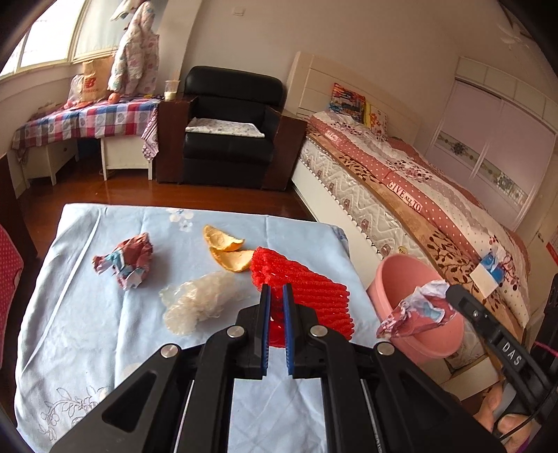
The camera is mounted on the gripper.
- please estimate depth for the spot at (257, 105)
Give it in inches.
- around 58.6 inches
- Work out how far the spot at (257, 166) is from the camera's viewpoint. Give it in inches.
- around 53.0 inches
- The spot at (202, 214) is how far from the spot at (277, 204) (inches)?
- around 43.3 inches
